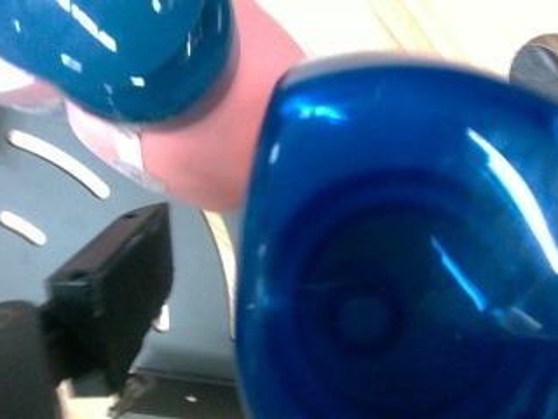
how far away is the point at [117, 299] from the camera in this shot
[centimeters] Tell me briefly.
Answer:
The distance from the camera to the point at [117, 299] is 7 centimeters.
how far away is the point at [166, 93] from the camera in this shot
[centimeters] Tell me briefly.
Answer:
The distance from the camera to the point at [166, 93] is 6 centimeters.
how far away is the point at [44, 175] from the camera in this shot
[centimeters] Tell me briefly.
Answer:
The distance from the camera to the point at [44, 175] is 19 centimeters.
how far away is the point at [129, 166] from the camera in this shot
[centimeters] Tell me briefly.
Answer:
The distance from the camera to the point at [129, 166] is 10 centimeters.
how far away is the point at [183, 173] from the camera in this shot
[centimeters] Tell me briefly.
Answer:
The distance from the camera to the point at [183, 173] is 10 centimeters.
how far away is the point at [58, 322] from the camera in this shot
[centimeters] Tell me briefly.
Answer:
The distance from the camera to the point at [58, 322] is 7 centimeters.
